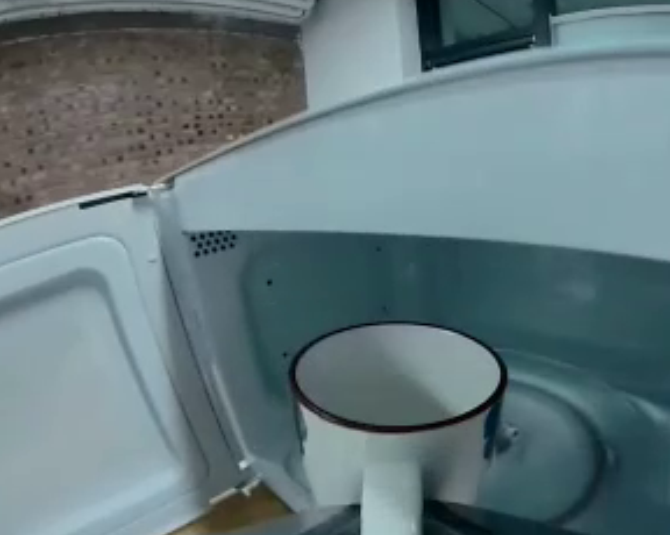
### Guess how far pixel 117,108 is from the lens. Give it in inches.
Approx. 94.0 in.

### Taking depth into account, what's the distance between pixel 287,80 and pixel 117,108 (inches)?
Approx. 58.8 in.

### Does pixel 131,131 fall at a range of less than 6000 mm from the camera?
Yes.

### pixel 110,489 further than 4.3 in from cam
Yes.

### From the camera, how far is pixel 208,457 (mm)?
Approx. 245 mm.

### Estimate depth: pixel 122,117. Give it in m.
Approx. 2.421 m.

